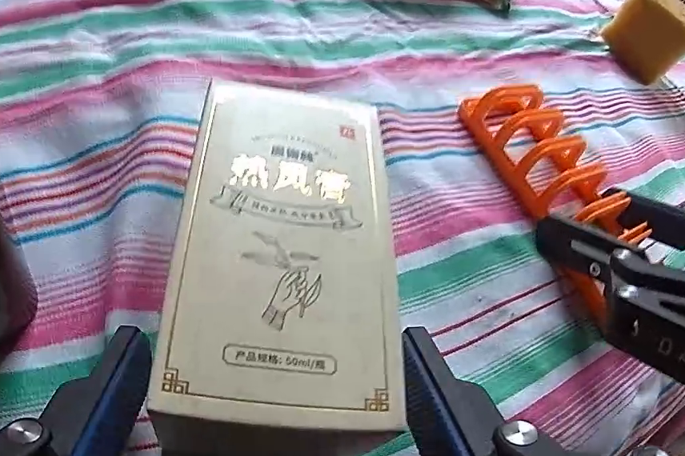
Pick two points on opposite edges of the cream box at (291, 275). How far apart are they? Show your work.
Actual span ≈ 5.1 cm
Edges: (169, 264), (397, 285)
Span in pixels = sqrt((397 - 169)^2 + (285 - 264)^2) = 229 px
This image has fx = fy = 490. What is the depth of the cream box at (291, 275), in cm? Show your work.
Distance = focal length * actual span / span in pixels = 490 * 5.1 / 229 = 10.9 cm
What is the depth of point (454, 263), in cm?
17.5
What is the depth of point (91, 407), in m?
0.08
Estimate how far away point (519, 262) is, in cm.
17.9
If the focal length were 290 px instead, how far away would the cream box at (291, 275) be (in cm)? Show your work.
Distance = focal length * actual span / span in pixels = 290 * 5.1 / 229 = 6.5 cm
